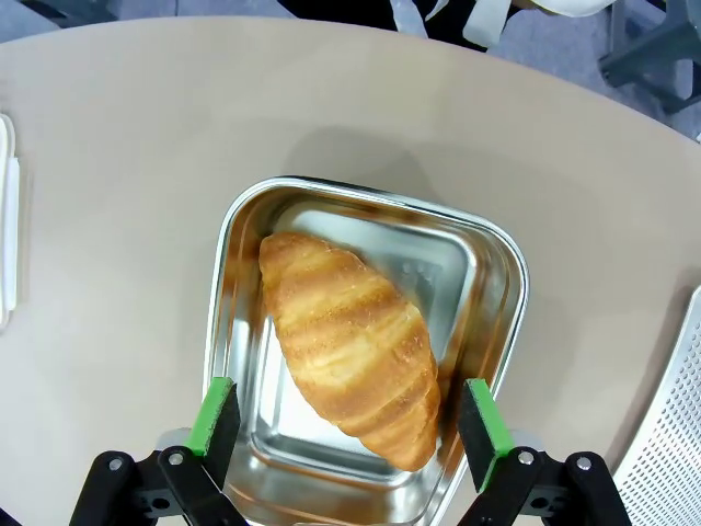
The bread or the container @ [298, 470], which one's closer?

Comparing the container @ [298, 470] with the bread, the nearer to the camera is the bread.

